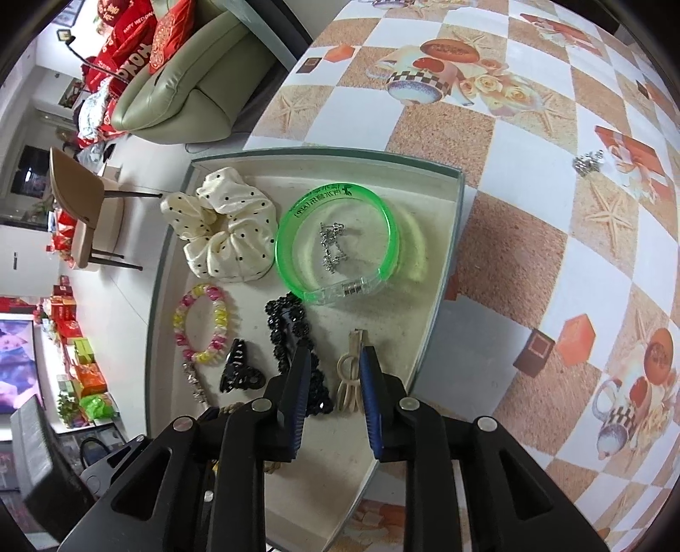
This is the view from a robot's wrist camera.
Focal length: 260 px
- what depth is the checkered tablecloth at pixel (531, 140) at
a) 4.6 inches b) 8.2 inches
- a)
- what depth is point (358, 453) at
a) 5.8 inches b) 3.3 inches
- a)
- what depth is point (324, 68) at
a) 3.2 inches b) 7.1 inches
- b)
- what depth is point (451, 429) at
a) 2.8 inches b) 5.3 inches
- a)
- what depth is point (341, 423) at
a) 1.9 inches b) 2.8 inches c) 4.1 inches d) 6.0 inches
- d)
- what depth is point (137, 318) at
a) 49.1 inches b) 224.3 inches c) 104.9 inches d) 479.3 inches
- a)
